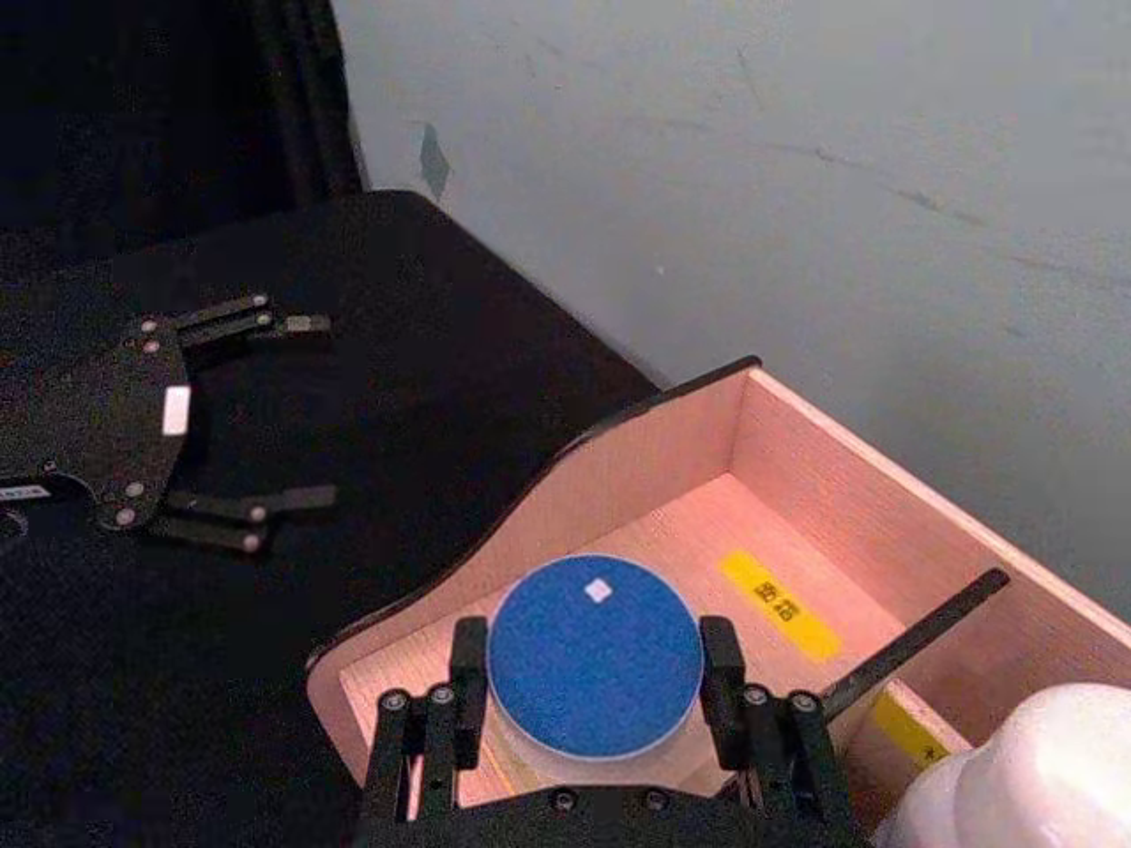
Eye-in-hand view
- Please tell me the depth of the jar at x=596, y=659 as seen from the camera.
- 0.152 metres
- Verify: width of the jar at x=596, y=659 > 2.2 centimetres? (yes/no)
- Yes
